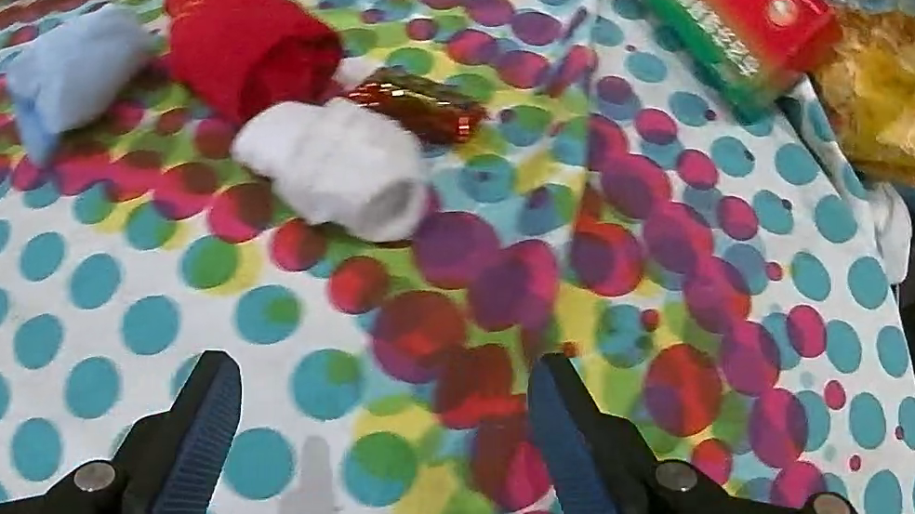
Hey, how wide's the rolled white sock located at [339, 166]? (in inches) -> I'd put it at 1.7 inches.
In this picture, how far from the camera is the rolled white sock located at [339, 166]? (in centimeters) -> Approximately 18.1 centimeters.
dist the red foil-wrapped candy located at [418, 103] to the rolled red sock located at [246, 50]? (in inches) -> Looks like 2.7 inches.
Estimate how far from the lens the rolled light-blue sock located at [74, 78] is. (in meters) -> The camera is 0.221 meters from the rolled light-blue sock located at [74, 78].
